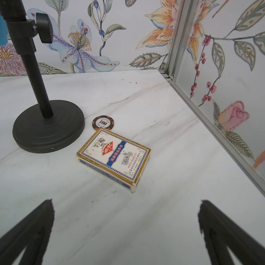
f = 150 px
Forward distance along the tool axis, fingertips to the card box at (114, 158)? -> 3.9 inches
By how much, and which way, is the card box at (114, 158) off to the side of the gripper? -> 0.7 inches left
